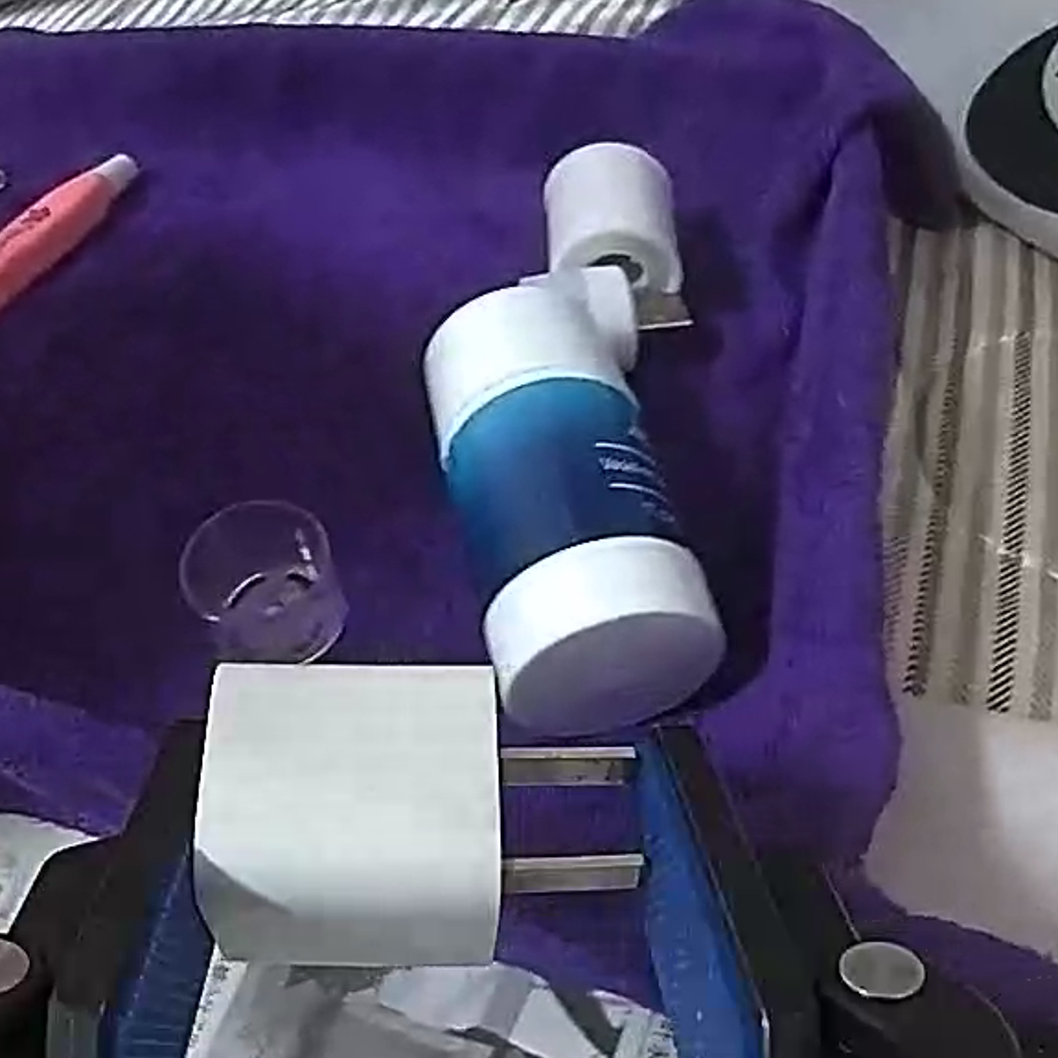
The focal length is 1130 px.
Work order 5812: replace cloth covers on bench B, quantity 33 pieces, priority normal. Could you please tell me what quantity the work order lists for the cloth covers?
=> The work order lists 33 pieces.
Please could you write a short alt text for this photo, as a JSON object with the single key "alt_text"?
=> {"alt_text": "A gripper reaching over a purple cloth with a white and blue bottle, a clear cup and a white roll on it."}
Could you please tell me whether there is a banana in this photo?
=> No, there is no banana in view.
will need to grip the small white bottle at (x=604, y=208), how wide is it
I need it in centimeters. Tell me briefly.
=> About 2.7 centimetres.
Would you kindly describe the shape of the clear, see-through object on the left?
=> It is a short, round cup shape with an open top.
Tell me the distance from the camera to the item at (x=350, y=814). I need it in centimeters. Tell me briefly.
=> Somewhere near 10.1 centimetres.
